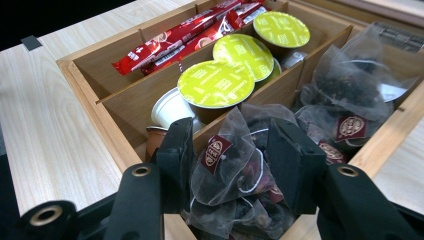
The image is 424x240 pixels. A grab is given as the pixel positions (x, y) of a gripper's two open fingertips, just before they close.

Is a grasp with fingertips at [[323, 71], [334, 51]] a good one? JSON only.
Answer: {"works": true}

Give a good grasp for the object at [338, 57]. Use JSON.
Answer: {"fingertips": [[323, 76], [340, 47]]}

